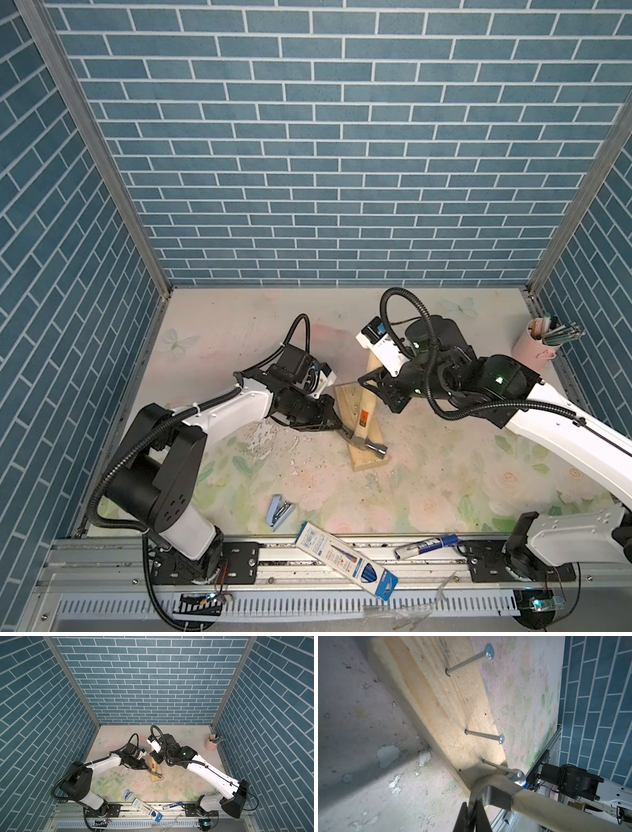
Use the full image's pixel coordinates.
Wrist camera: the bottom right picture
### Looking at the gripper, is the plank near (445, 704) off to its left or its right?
left

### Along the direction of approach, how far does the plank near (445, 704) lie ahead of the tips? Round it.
0.04 m

